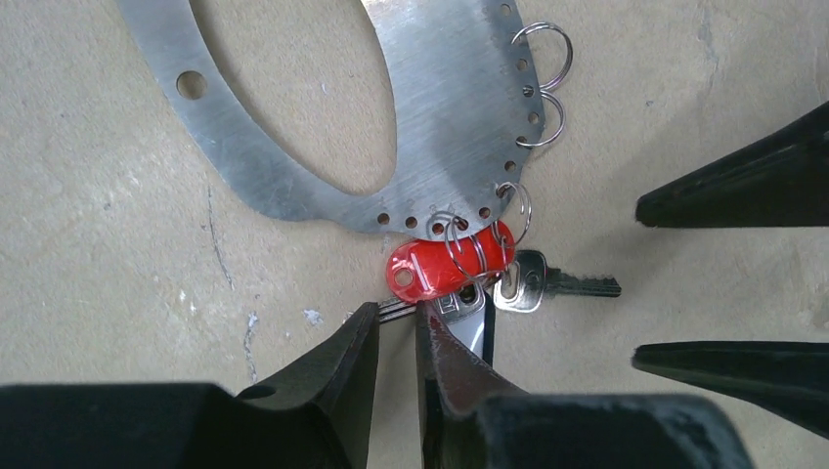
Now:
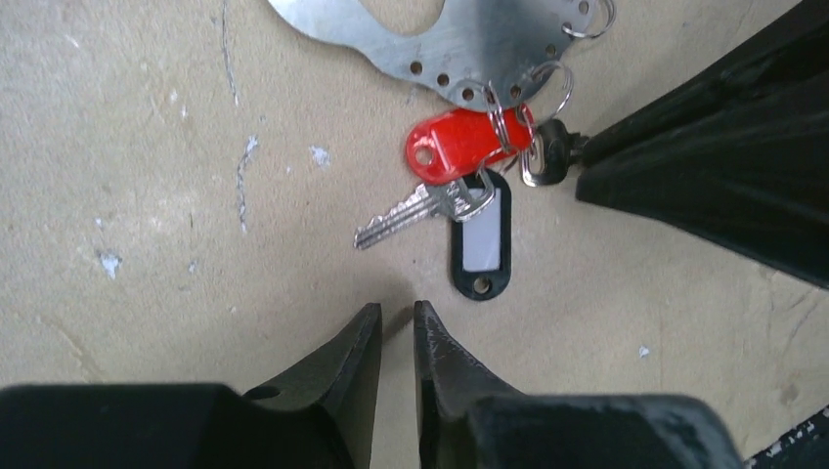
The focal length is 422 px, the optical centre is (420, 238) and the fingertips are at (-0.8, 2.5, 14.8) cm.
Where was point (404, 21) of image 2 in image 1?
[364, 182]
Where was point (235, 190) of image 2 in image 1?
[245, 362]
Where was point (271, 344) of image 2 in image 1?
out of view
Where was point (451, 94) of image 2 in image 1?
[421, 232]
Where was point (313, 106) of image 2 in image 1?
[298, 276]
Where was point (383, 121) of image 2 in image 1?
[363, 272]
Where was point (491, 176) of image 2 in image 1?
[475, 285]
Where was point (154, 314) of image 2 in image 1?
out of view
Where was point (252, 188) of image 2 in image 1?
[259, 357]
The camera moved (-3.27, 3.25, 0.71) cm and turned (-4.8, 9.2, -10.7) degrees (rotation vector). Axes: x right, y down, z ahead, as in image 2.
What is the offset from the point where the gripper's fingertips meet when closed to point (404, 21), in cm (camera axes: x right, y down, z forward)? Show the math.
In image 1: (364, 182)
Lens distortion: small
Without the rotation = (364, 182) rotated by (4.8, -9.2, 10.7) degrees = (307, 127)
Parallax in y = 127 - 21 = 106 px
Pixels from centre = 127 - 238 = -111 px
Depth = (focal length * move down - pixels from centre * move ahead) / parallax = (422 * 3.25 - (-111) * 0.71) / 106 = (1371.5 - (-78.81)) / 106 = 1450.31 / 106 = 13.7 cm
Right of the camera = (x - centre x) * depth / focal length = (404 - 420) * 13.7 / 422 = -0.5 cm
Down from the camera = (y - centre y) * depth / focal length = (21 - 238) * 13.7 / 422 = -7.0 cm
Offset = (right, down, depth) - fingertips = (-0.5, -7.0, 13.7) - (-0.8, 2.5, 14.8) = (0.3, -9.5, -1.1) cm
If I closed now, would that point be between the fingertips? no
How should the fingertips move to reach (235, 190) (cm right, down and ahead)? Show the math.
In image 1: (245, 362)
Lens distortion: small
Without the rotation = (245, 362) rotated by (4.8, -9.2, 10.7) degrees = (145, 290)
Parallax in y = 290 - 190 = 100 px
Pixels from centre = 290 - 238 = 52 px
Depth = (focal length * move down - pixels from centre * move ahead) / parallax = (422 * 3.25 - 52 * 0.71) / 100 = (1371.5 - 36.92) / 100 = 1334.58 / 100 = 13.3 cm
Right of the camera = (x - centre x) * depth / focal length = (235 - 420) * 13.3 / 422 = -5.8 cm
Down from the camera = (y - centre y) * depth / focal length = (190 - 238) * 13.3 / 422 = -1.5 cm
Offset = (right, down, depth) - fingertips = (-5.8, -1.5, 13.3) - (-0.8, 2.5, 14.8) = (-5.0, -4.0, -1.5) cm
If I closed now, would that point be between the fingertips? no
